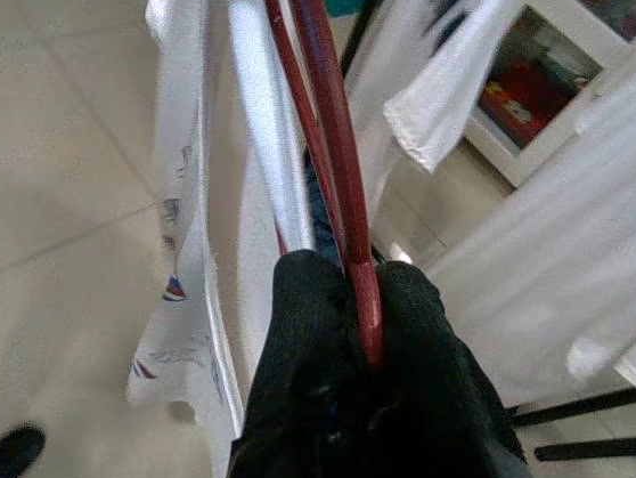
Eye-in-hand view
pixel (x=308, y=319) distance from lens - 6.9 centimetres
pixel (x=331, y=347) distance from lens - 6.5 centimetres
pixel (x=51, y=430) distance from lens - 75.5 centimetres
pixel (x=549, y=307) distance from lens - 67.7 centimetres
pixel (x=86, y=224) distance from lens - 92.1 centimetres
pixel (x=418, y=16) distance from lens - 63.1 centimetres
